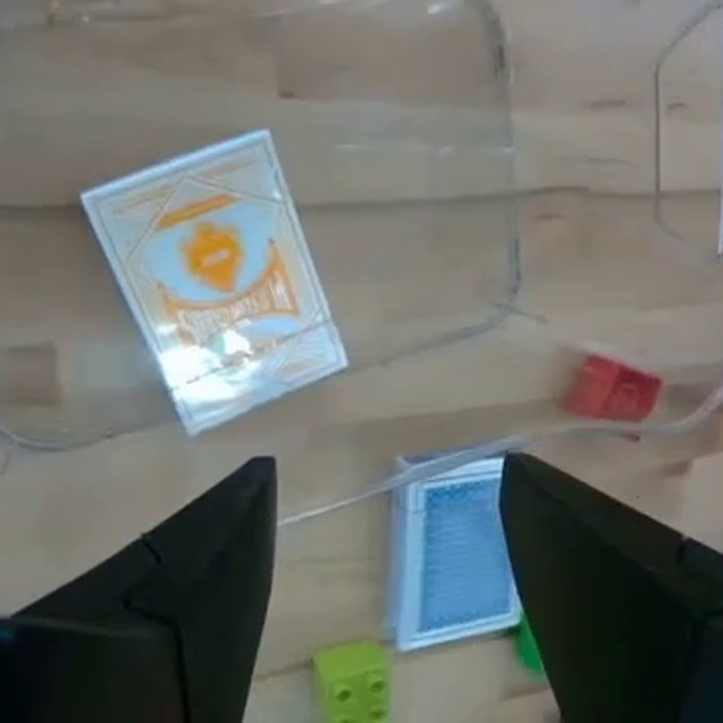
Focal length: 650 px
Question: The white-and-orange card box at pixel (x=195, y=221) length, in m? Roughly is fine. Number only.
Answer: 0.09

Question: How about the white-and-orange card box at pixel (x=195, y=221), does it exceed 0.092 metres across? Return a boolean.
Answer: false

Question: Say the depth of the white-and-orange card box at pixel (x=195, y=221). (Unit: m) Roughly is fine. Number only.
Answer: 0.22

